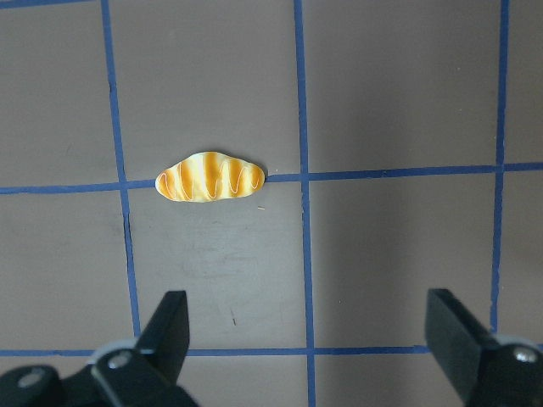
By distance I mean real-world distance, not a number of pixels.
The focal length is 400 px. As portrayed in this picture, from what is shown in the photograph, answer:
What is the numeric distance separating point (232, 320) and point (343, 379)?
170mm

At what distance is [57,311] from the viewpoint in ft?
1.815

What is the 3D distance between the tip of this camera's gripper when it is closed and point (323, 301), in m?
0.380

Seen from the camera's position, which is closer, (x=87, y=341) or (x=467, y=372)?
(x=467, y=372)

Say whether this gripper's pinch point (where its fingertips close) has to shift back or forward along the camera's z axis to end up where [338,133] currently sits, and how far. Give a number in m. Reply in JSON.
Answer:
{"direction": "forward", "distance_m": 0.330}

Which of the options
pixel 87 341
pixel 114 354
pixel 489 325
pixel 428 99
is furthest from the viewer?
pixel 87 341

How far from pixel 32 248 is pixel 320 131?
1.375 ft

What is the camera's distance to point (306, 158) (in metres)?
0.497

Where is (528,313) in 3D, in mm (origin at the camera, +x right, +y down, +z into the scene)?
(320, 143, 508)

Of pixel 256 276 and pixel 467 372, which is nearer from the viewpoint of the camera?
pixel 467 372

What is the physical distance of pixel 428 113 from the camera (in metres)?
0.478

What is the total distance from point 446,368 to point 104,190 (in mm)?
490

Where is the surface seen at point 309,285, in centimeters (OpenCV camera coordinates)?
(4.0, 10.9, 52.2)

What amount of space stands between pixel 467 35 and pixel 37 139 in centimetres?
54.9

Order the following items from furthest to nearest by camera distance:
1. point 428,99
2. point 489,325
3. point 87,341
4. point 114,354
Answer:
point 87,341
point 489,325
point 428,99
point 114,354

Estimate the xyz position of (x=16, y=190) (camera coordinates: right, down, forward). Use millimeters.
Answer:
(-350, -16, 529)

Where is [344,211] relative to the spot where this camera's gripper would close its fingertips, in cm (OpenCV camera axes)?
(7.3, -2.7, 34.5)

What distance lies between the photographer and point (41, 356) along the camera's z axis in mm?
566

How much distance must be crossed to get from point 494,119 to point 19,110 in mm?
594

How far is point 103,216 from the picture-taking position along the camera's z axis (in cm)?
52.7

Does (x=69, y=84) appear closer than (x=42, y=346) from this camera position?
Yes

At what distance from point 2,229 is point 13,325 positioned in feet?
0.458

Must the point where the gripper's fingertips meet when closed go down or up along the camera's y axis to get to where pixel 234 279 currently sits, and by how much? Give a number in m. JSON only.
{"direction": "down", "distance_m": 0.064}

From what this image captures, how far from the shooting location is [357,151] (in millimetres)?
491

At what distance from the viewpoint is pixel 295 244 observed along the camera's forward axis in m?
0.515

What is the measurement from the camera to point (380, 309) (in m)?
0.521

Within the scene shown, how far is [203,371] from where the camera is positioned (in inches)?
21.74
